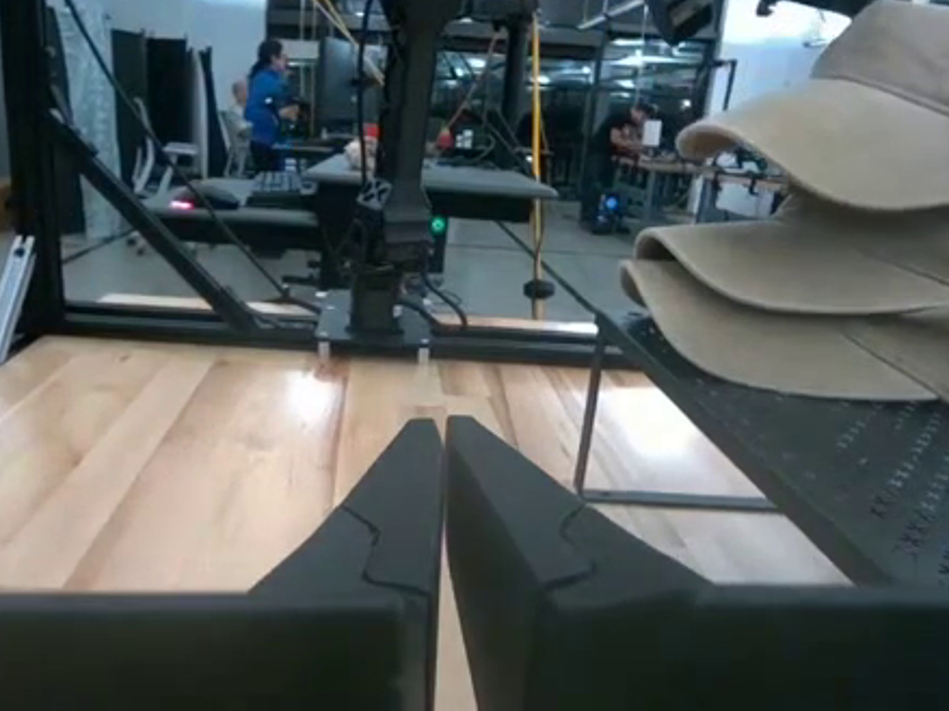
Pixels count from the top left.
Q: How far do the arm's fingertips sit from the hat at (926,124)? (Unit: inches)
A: Around 14.3 inches
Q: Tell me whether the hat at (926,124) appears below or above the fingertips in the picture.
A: Above
